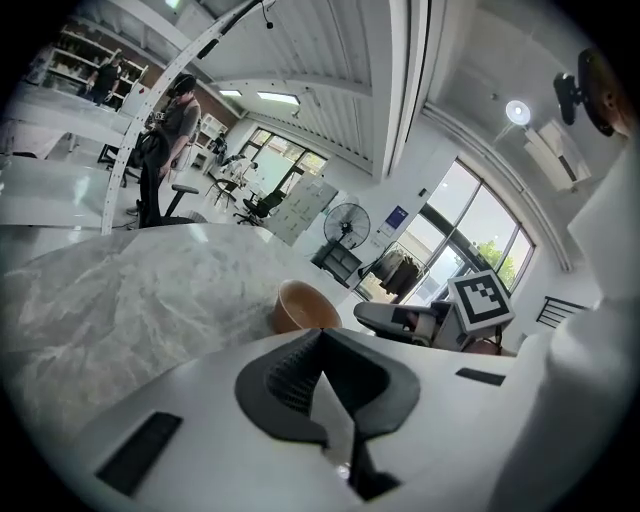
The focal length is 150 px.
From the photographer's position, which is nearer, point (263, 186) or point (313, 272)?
point (313, 272)

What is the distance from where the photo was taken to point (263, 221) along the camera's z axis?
360.8 centimetres

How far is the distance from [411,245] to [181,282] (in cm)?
376.6

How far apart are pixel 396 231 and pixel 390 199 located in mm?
725

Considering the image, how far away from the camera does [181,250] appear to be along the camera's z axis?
0.606ft

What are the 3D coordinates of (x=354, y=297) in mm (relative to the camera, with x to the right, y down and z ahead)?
(136, 163, 578)

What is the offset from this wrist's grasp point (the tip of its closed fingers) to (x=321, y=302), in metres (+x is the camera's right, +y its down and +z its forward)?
(-0.005, 0.032, 0.161)

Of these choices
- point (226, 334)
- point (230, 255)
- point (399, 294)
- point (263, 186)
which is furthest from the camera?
point (263, 186)

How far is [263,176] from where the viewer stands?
3.830m

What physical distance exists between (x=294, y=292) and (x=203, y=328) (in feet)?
0.495

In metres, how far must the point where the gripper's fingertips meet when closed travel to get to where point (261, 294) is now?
0.174

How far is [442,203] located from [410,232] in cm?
111.7

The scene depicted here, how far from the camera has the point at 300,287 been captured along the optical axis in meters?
0.261

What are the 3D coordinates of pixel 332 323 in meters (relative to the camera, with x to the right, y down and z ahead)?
(0.021, 0.115, 0.244)

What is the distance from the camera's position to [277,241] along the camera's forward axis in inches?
21.03

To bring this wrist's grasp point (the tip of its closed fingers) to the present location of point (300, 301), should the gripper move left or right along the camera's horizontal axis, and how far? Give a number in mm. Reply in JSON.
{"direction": "left", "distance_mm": 43}

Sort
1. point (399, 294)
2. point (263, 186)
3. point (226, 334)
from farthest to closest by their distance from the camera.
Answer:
1. point (263, 186)
2. point (399, 294)
3. point (226, 334)

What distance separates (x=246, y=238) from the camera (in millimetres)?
381

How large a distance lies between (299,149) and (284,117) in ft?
3.422

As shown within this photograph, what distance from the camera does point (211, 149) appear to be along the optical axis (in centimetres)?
398.6

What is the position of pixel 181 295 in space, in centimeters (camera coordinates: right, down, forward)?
(-16.0, 4.5, 13.6)

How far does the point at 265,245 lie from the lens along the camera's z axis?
43.2 cm

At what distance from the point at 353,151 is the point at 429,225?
2.499 metres

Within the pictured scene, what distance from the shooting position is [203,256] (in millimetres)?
214

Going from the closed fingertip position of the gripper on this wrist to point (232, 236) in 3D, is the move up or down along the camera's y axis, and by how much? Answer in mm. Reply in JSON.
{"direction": "up", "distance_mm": 101}

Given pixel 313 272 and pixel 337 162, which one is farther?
pixel 337 162
